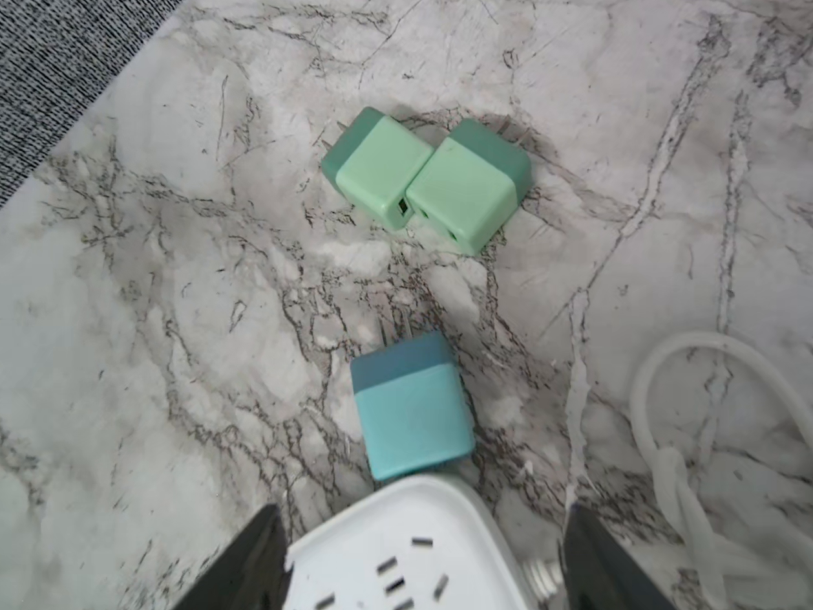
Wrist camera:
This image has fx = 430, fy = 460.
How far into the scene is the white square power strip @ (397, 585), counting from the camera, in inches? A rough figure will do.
6

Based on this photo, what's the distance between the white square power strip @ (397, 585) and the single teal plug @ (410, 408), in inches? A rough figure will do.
2

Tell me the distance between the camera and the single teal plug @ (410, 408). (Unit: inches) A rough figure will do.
7

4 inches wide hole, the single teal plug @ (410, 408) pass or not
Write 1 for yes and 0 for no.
1

